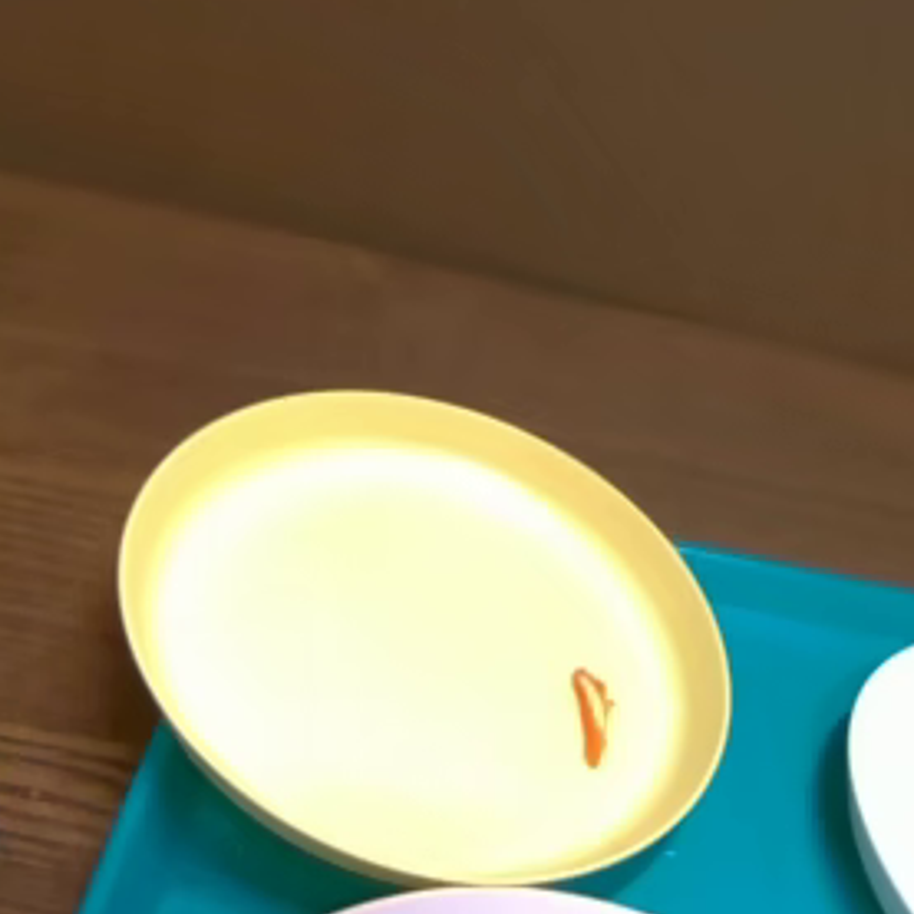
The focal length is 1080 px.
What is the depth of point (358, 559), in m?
0.349
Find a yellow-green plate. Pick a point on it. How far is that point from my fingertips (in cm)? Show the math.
Where the fingertips would meet: pixel (489, 791), depth ≈ 9.5 cm
Yellow-green plate: pixel (424, 635), depth ≈ 33.5 cm
Ahead = object depth - fingertip depth = 33.5 - 9.5 = 24.0 cm
Right of the fingertips ≈ -2.3 cm
Down from the fingertips ≈ 3.6 cm
Straight-line distance = √(ahead² + right² + down²) = √(24.0² + (-2.3)² + 3.6²) = 24.4 cm
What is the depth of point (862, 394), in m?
0.582
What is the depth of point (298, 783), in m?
0.282
